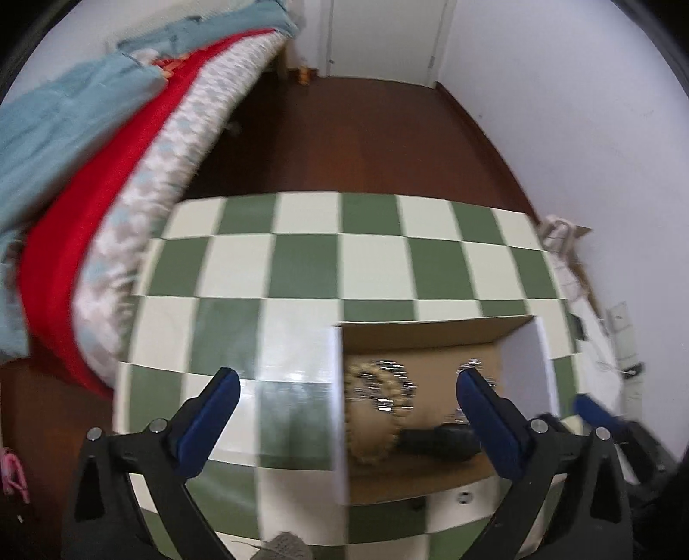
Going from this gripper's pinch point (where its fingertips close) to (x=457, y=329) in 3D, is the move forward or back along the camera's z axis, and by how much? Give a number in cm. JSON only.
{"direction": "forward", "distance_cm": 6.5}

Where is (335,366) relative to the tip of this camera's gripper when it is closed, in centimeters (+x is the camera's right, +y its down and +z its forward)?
(-0.7, 1.1, 2.8)

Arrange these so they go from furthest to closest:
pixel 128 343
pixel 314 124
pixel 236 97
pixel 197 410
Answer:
pixel 314 124 → pixel 236 97 → pixel 128 343 → pixel 197 410

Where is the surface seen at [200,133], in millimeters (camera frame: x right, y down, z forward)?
(-302, -328, 412)

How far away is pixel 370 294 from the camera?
26.1 cm

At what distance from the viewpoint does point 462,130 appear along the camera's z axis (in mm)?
1294

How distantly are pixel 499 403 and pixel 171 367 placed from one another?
0.866ft

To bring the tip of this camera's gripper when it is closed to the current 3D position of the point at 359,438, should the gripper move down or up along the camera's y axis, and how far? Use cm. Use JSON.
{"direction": "down", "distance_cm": 8.9}

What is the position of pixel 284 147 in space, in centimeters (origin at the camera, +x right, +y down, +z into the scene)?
(-28.0, -65.5, 104.1)

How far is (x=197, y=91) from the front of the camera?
0.445 meters

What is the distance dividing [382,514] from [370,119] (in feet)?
5.063

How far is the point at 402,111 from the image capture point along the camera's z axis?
131.2 centimetres

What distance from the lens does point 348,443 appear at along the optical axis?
0.195m

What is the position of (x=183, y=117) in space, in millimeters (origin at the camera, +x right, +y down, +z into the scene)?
(-353, -378, 395)

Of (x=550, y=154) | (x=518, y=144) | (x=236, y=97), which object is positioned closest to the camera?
(x=236, y=97)

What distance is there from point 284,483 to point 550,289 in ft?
1.271

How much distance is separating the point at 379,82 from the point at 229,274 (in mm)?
2067

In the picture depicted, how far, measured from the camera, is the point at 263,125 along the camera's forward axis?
113.2 cm

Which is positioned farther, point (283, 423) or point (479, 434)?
point (283, 423)

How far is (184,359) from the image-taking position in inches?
8.46

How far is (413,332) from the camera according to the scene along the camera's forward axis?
0.630 ft

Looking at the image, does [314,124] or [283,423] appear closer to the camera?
[283,423]

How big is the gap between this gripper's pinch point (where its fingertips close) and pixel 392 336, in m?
0.076

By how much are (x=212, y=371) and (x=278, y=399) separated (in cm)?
6.9

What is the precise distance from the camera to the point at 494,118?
1.046 meters

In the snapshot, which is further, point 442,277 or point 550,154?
point 550,154

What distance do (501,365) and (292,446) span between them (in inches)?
8.48
